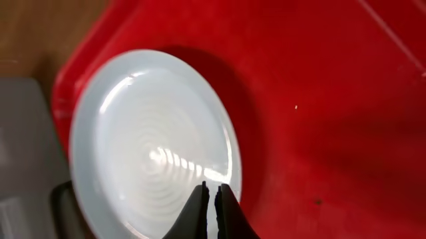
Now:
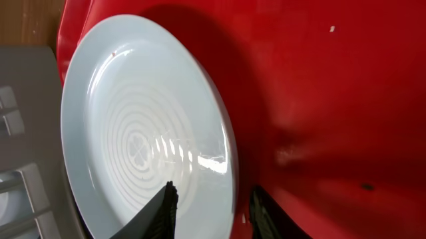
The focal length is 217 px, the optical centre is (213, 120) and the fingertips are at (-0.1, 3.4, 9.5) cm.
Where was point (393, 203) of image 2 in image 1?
[333, 213]
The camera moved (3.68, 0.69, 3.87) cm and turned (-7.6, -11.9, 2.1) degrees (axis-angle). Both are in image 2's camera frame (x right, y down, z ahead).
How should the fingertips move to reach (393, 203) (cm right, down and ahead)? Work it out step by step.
Same point in image 1: (333, 213)
Lens distortion: small, but there's too little parallax to triangulate reliably
Depth ≈ 8.2 cm
Right of the camera = (x - centre x) * depth / focal length = (393 - 213) * 8.2 / 217 = 6.8 cm
Down from the camera = (y - centre y) * depth / focal length = (203 - 120) * 8.2 / 217 = 3.1 cm
Offset = (right, down, depth) - fingertips = (6.8, 3.1, 8.2) - (-0.1, 3.4, 9.5) = (6.9, -0.3, -1.3) cm
Between the fingers? no
